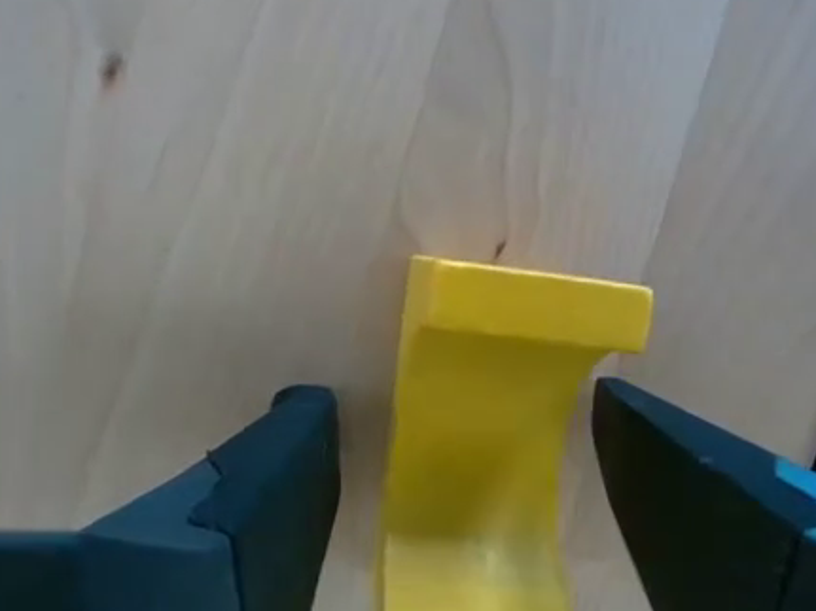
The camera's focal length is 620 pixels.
From the lens, the yellow block @ [495, 430] is about 4 inches away.
